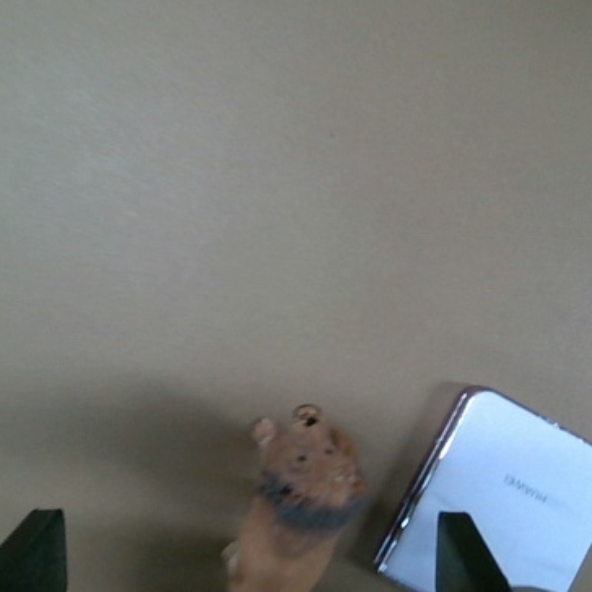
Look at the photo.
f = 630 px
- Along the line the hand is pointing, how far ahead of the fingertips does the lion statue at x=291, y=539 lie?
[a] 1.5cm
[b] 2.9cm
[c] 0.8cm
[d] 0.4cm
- b
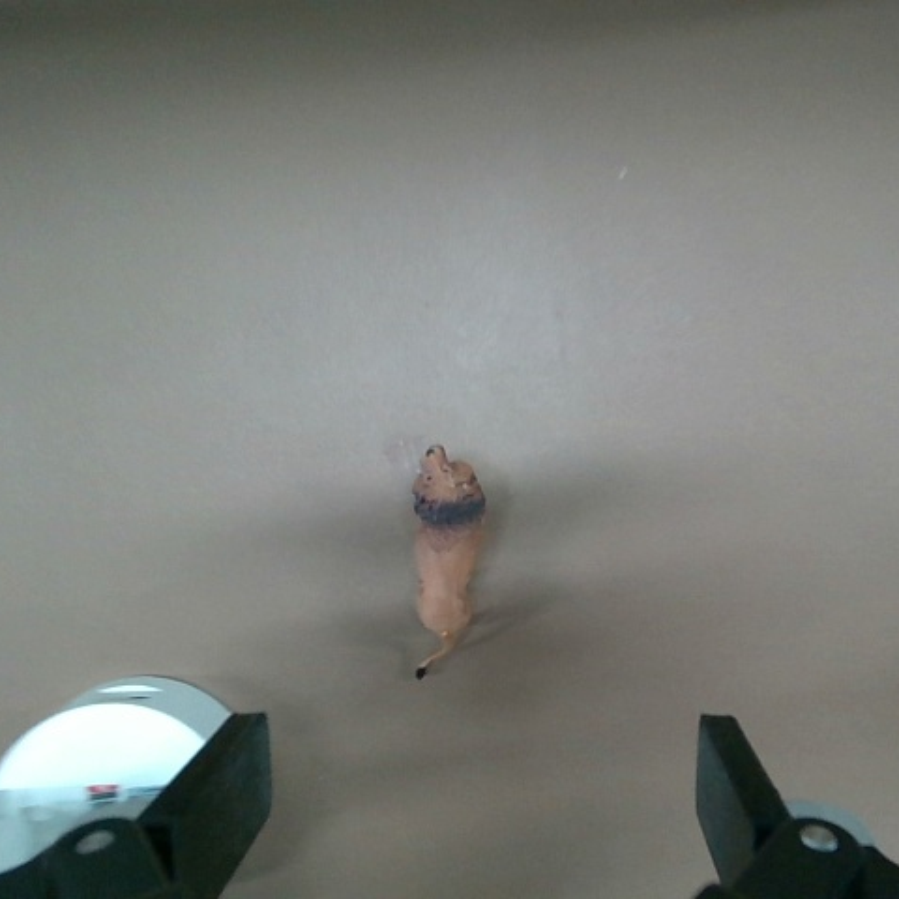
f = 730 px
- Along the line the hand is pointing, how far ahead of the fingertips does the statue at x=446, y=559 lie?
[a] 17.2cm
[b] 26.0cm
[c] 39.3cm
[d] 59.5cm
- a
